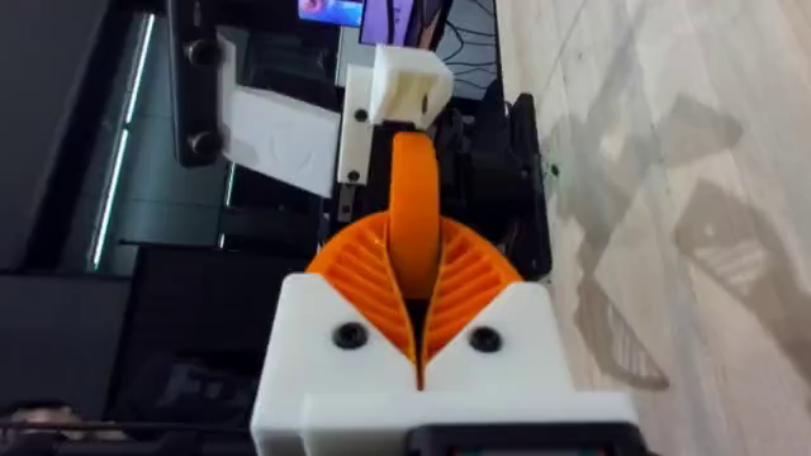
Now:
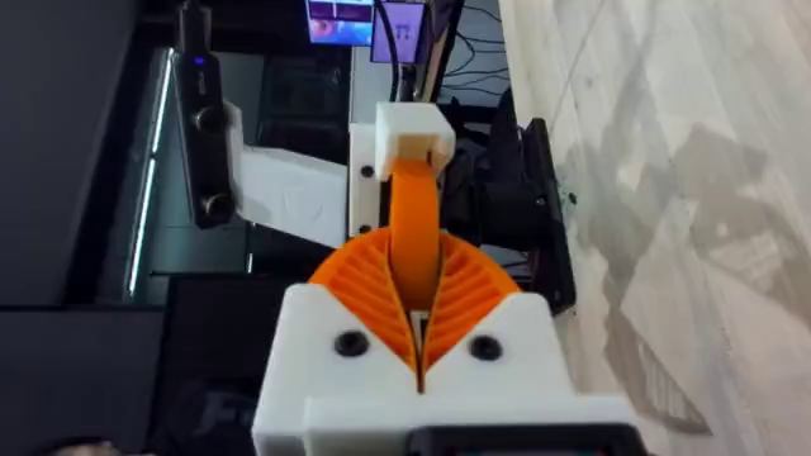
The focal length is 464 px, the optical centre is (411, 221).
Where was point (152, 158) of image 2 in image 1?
[125, 129]
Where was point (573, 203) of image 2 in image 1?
[555, 175]
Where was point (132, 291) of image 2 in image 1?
[97, 261]
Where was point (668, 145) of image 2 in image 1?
[652, 113]
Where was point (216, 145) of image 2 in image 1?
[207, 81]
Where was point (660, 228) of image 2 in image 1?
[639, 195]
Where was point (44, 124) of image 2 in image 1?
[12, 81]
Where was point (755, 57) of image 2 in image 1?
[742, 24]
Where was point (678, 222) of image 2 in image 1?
[656, 188]
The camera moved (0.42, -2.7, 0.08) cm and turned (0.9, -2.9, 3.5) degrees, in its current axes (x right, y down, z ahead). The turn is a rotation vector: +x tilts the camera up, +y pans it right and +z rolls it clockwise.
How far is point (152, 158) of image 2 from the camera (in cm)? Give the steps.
Match in image 1: (125, 129)
Lens distortion: small
With the camera's turn undone = (125, 129) rotated by (-0.9, 2.9, -3.5) degrees = (153, 155)
Shift in y = 155 - 158 = -3 px, too small to triangulate
Estimated depth ~ 210.0 cm
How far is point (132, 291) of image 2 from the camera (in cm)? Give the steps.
Match in image 1: (97, 261)
Lens distortion: small
With the camera's turn undone = (97, 261) rotated by (-0.9, 2.9, -3.5) degrees = (133, 285)
Shift in y = 285 - 291 = -6 px, too small to triangulate
Estimated depth ~ 194.4 cm
